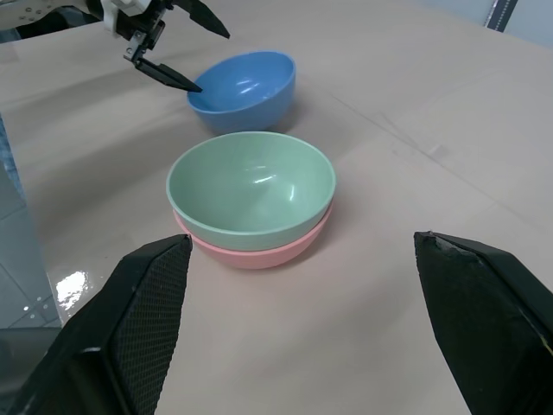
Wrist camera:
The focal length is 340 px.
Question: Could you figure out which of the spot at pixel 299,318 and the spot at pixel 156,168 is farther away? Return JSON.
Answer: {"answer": "spot at pixel 156,168"}

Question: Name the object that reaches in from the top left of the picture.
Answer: It is a robotic gripper with dark fingers.

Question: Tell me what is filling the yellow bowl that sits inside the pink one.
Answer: That bowl is green, not yellow, and it's empty.

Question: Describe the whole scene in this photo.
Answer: Three bowls sit on a pale tabletop: a green one nested inside a pink one, with a blue one just behind them. Another robotic gripper reaches in from the upper left towards the blue bowl. The dark jaws of the camera's own gripper show at the lower left and right.

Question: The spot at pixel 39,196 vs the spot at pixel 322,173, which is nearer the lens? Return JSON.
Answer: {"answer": "spot at pixel 322,173"}

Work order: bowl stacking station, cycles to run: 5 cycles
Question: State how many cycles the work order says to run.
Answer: The work order says to run 5 cycles.

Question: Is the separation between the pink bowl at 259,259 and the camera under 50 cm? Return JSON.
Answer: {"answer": true}

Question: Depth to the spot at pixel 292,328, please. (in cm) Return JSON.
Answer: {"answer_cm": 26.2}

